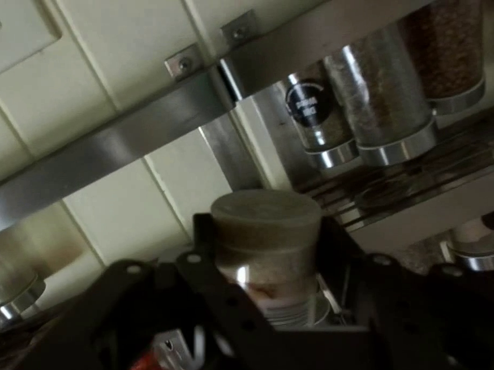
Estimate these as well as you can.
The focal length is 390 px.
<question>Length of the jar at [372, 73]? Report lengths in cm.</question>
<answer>approx. 7.5 cm</answer>
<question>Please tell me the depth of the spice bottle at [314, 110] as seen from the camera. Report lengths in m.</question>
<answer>approx. 0.262 m</answer>
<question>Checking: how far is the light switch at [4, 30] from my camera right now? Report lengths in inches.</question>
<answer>approx. 11.4 in</answer>
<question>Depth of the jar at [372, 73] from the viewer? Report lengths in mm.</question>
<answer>approx. 222 mm</answer>
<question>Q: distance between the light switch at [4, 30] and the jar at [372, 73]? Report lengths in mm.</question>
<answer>approx. 254 mm</answer>
